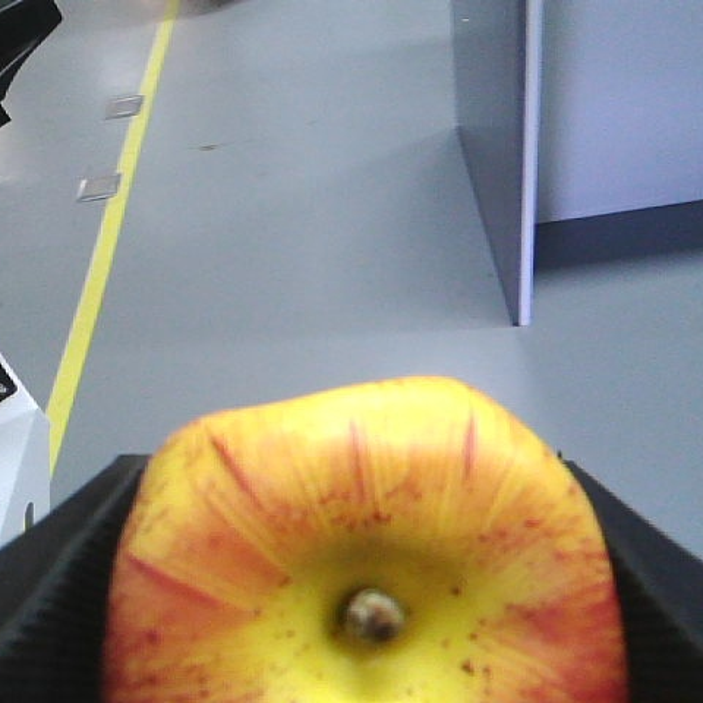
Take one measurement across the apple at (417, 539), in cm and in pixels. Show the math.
True span: about 5.9 cm
Opposite edges: (122, 539), (602, 539)
Span in pixels = 602 - 122 = 480 px
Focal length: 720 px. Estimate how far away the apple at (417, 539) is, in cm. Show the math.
Depth = focal length * true span / span in pixels = 720 * 5.9 / 480 = 8.8 cm
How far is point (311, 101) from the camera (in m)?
2.297
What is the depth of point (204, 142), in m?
2.229
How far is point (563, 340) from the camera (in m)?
1.496
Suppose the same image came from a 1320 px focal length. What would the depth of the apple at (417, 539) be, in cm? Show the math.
Depth = focal length * true span / span in pixels = 1320 * 5.9 / 480 = 16.2 cm
